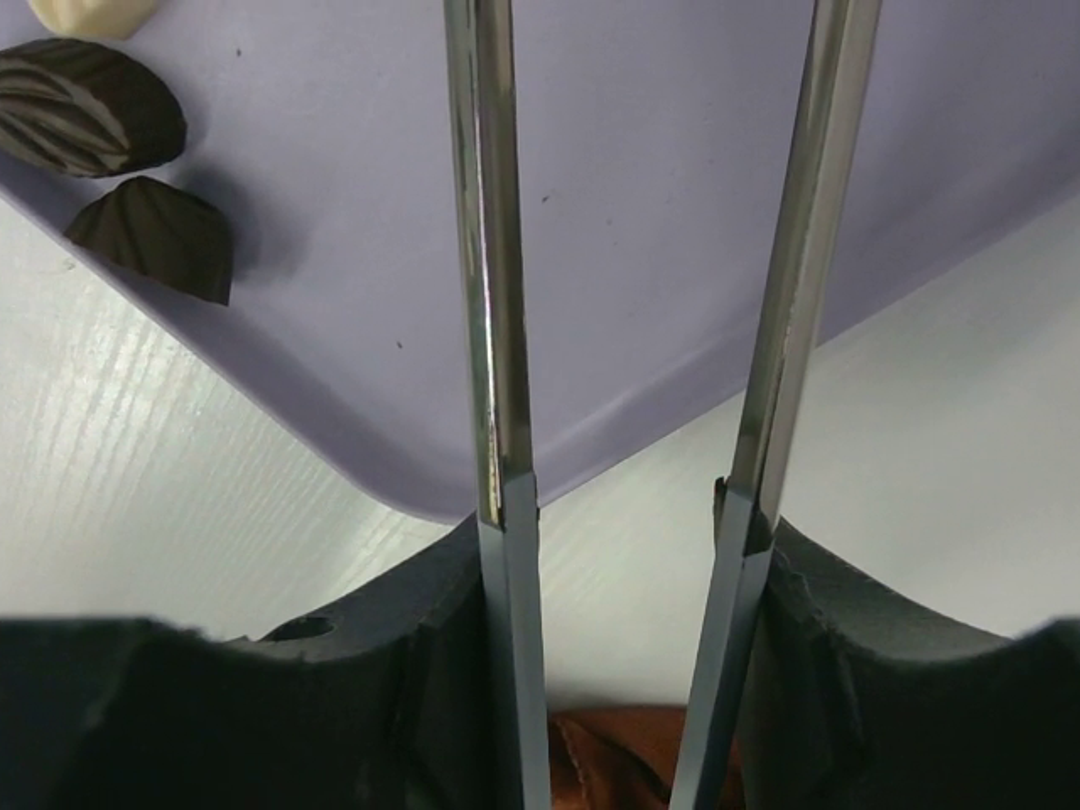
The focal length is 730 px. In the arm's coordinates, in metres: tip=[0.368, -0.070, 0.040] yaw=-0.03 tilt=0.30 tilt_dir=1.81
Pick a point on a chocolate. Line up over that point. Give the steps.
Chocolate: at (61, 100)
Where the gripper would land: (633, 427)
Error right in the image ≈ -0.105 m
Error up in the image ≈ 0.070 m
Image right, in the arm's axes = (cos(yaw), sin(yaw)) = (cos(-0.03), sin(-0.03)) = (1.000, -0.030)
Image up, in the arm's axes = (-sin(yaw), cos(yaw)) = (0.030, 1.000)
Move = error right * image right + error up * image up = -0.105 * (1.000, -0.030) + 0.070 * (0.030, 1.000) = (-0.103, 0.073) m
New position = tip + move = (0.368, -0.070) + (-0.103, 0.073) = (0.265, 0.003) m
Length of the move = sqrt((-0.103)^2 + 0.073^2) = 0.126 m
Lined up before the move (within 0.02 m)? 0.126 >= 0.02, so no
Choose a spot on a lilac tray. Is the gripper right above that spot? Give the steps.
Lilac tray: at (1026, 88)
Where the gripper would land: (633, 427)
Error right in the image ≈ 0.068 m
Error up in the image ≈ 0.073 m
Image right, in the arm's axes = (cos(yaw), sin(yaw)) = (cos(-0.03), sin(-0.03)) = (1.000, -0.030)
Image up, in the arm's axes = (-sin(yaw), cos(yaw)) = (0.030, 1.000)
Move = error right * image right + error up * image up = 0.068 * (1.000, -0.030) + 0.073 * (0.030, 1.000) = (0.070, 0.071) m
New position = tip + move = (0.368, -0.070) + (0.070, 0.071) = (0.438, 0.001) m
Length of the move = sqrt(0.070^2 + 0.071^2) = 0.100 m
Lined up (within 0.02 m)? 0.100 >= 0.02, so no
